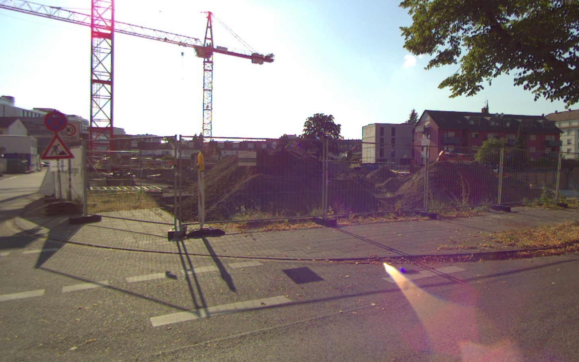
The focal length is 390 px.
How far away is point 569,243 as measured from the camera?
767cm

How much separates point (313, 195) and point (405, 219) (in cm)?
523

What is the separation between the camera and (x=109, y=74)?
41725mm

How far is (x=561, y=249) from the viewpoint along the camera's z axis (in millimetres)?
7313

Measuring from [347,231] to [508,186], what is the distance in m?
23.7

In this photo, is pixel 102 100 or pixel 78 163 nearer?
pixel 78 163

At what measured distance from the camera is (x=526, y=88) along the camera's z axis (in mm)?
10012

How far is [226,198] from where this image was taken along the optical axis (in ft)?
48.8

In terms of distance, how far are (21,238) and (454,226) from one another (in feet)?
30.1

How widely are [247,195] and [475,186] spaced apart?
16.5 m

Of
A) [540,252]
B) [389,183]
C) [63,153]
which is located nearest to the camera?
[540,252]

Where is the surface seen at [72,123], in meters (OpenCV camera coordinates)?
(-6.89, -1.78, 13.00)

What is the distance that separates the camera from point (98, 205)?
12.7 m

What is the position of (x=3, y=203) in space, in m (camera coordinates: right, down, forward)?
(-9.98, 0.73, 14.56)

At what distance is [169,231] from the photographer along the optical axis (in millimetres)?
7953

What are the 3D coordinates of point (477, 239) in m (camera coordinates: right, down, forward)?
(3.73, 1.12, 7.66)

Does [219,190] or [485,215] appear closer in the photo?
[485,215]

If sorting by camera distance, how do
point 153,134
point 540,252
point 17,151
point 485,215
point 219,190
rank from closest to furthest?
point 540,252 → point 153,134 → point 485,215 → point 219,190 → point 17,151

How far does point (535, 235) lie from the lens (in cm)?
831

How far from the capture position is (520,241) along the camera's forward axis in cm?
741

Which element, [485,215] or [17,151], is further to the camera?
[17,151]

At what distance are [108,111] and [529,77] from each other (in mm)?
41175

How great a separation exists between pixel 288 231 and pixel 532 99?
27.7ft
